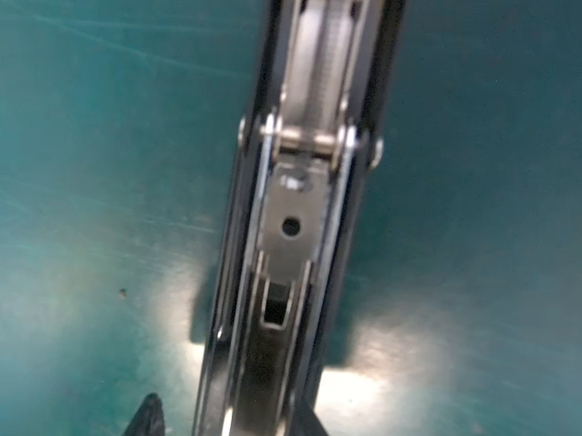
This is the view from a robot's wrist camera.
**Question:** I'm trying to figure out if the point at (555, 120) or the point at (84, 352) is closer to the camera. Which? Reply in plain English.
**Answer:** Of the point at (555, 120) and the point at (84, 352), the camera is closer to the point at (555, 120).

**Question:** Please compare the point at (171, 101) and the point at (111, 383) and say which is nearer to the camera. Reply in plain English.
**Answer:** Depth-wise, of the point at (171, 101) and the point at (111, 383), the nearer is the point at (171, 101).

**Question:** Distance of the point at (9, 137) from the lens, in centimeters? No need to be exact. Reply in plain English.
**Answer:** From where the picture was taken, the point at (9, 137) is about 9 centimetres away.

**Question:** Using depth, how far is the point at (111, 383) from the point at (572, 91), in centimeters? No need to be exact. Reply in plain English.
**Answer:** The real-world distance between the point at (111, 383) and the point at (572, 91) is approximately 15 centimetres.

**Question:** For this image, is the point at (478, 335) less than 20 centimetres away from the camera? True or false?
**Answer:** True.

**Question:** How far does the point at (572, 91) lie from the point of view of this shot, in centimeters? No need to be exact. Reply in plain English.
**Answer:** The depth of the point at (572, 91) is 9 centimetres.

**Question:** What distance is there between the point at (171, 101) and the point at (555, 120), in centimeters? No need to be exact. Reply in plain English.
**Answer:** distance from the point at (171, 101) to the point at (555, 120) is roughly 9 centimetres

